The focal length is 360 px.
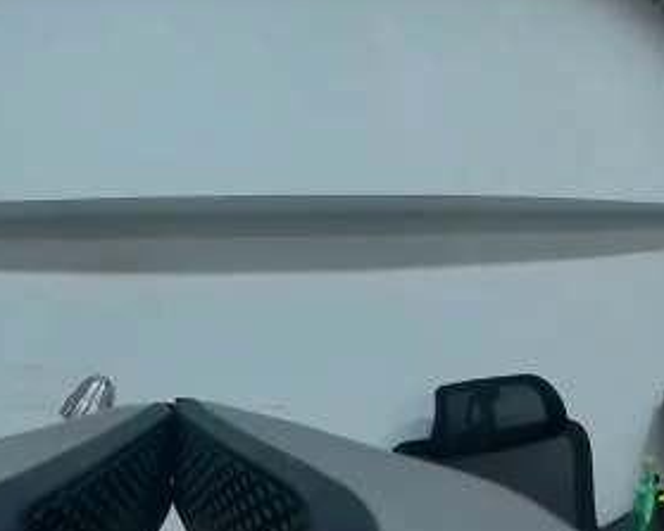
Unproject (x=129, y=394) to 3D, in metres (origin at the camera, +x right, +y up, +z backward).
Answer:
(-0.458, -0.326, -0.750)

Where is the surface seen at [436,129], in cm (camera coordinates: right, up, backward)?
(30.2, 35.9, -100.9)

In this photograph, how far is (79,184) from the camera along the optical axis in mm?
658

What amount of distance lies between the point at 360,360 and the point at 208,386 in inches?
15.37

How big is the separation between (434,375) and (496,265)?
387 mm

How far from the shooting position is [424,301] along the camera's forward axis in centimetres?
105.9

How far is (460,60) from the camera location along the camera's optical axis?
1122 millimetres

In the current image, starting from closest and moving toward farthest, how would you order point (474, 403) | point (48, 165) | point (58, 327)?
1. point (48, 165)
2. point (58, 327)
3. point (474, 403)

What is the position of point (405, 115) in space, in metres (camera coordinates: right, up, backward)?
(0.217, 0.396, -0.987)

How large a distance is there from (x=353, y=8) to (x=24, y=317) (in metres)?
1.342

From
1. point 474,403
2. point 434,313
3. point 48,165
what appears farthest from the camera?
point 434,313

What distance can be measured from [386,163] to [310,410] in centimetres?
63.7

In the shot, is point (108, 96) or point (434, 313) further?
point (434, 313)

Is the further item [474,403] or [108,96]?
[474,403]

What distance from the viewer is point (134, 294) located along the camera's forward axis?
0.793 metres

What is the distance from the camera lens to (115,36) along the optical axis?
760 mm

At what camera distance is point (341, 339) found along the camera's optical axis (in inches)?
37.71

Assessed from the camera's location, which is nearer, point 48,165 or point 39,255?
point 48,165

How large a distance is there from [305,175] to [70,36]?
79.5 cm

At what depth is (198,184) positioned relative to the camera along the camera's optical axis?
0.756 m

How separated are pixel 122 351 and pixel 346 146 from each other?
0.752 meters

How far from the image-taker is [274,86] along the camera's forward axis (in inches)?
34.56

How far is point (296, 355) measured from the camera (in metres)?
0.910
